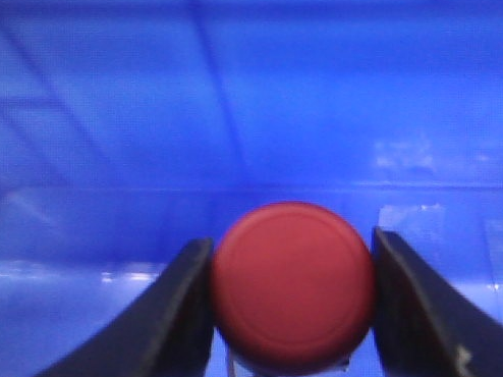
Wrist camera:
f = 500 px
Set the gripper width for the red button: how wide is it? Use millimeters. Number only.

29

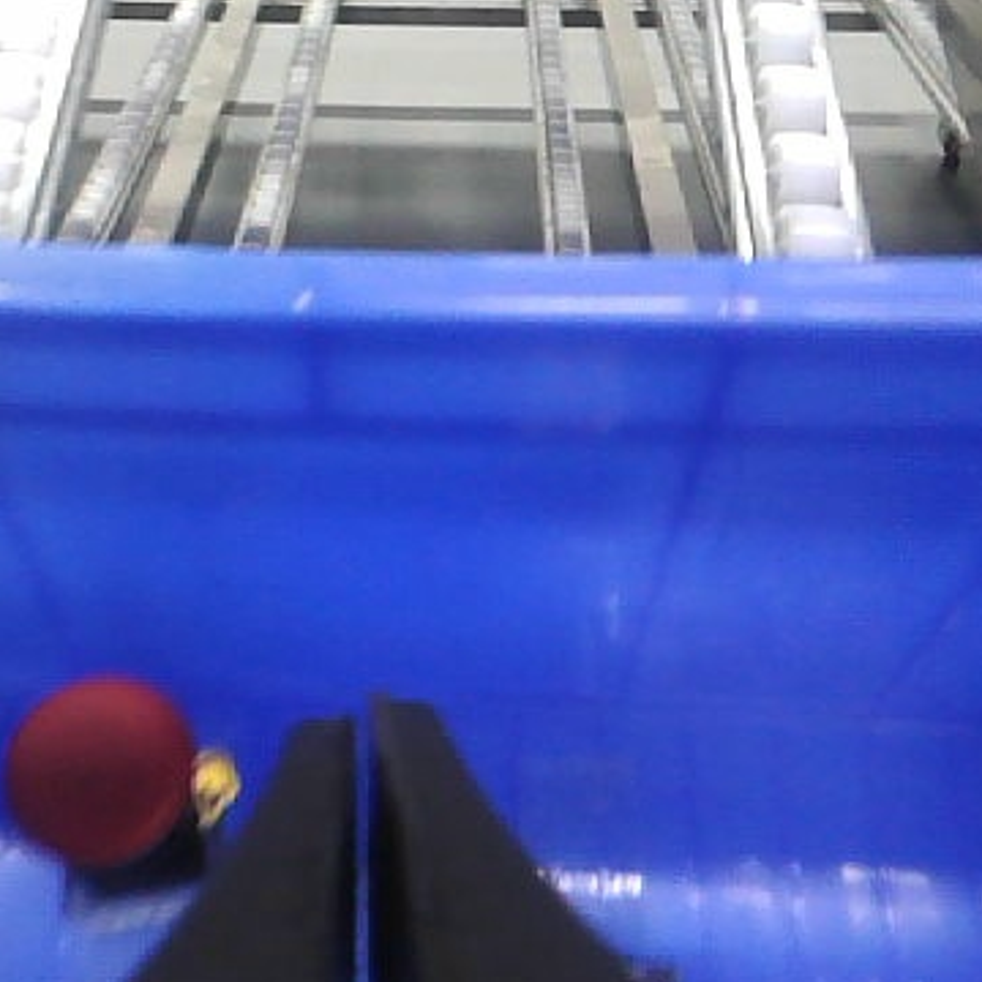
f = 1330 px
Set the gripper width for the dark red cap: how wide is it? Use millimeters. Number only.

35

